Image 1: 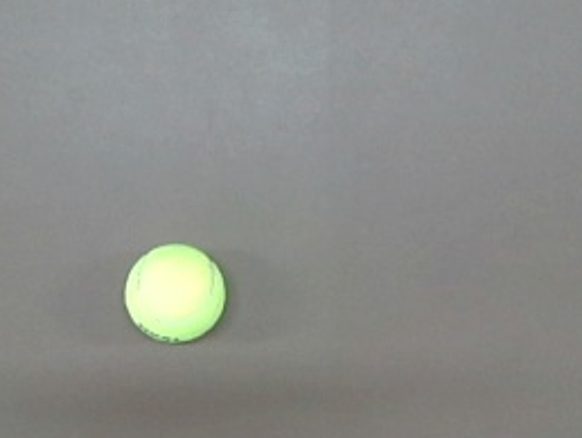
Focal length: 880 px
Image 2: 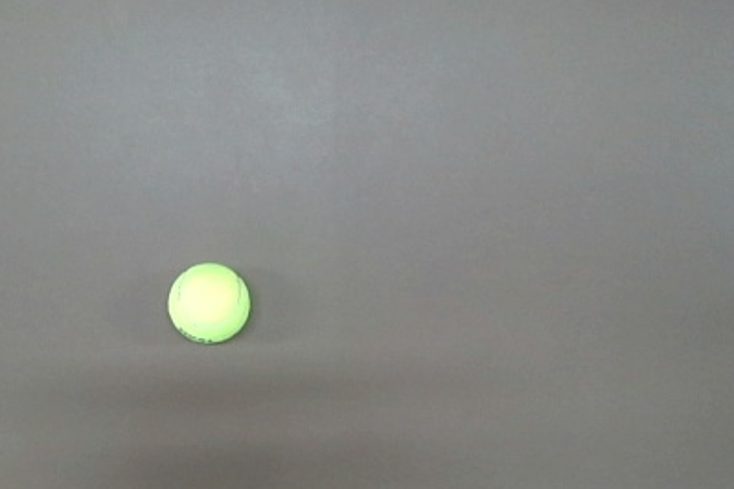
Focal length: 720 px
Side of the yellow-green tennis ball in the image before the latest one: left.
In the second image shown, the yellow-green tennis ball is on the left.
